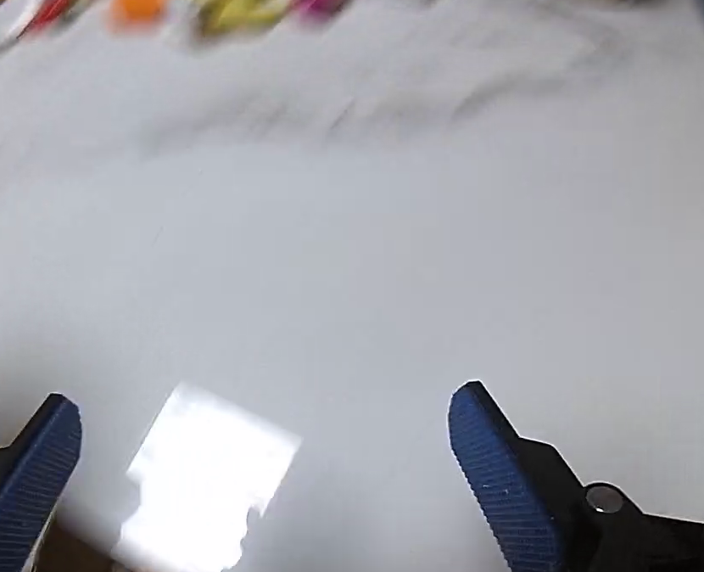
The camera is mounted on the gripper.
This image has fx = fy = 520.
Prompt: Distance from camera to the point at (92,47): does it exceed 16 cm?
Response: yes

Prompt: Distance from the point at (505,319) to the point at (92,47)?
Response: 39.7 cm

Prompt: Tell me the distance from the viewpoint to the point at (539,365).
Response: 23.6 cm

